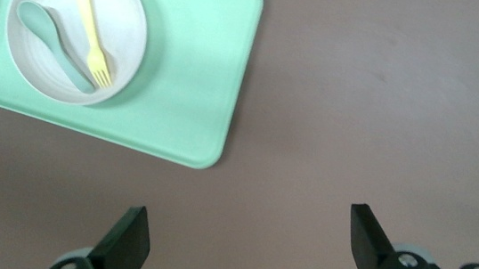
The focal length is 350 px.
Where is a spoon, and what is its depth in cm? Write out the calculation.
Pixel: (36, 18)
Edge pixels: (22, 2), (95, 88)
Apparent span = sqrt((95 - 22)^2 + (88 - 2)^2) = 113 px
True span: about 15.0 cm
Depth = focal length * true span / apparent span = 350 * 15.0 / 113 = 46.5 cm
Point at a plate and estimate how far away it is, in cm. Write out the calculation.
Pixel: (117, 6)
Edge pixels: (7, 31), (146, 31)
Apparent span = 146 - 7 = 139 px
True span: about 19.0 cm
Depth = focal length * true span / apparent span = 350 * 19.0 / 139 = 47.8 cm
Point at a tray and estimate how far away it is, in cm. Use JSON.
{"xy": [173, 113], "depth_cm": 47.3}
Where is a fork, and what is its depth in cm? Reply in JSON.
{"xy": [95, 58], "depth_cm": 46.9}
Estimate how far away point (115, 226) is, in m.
0.130
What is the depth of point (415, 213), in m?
0.455
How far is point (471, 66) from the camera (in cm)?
44.1
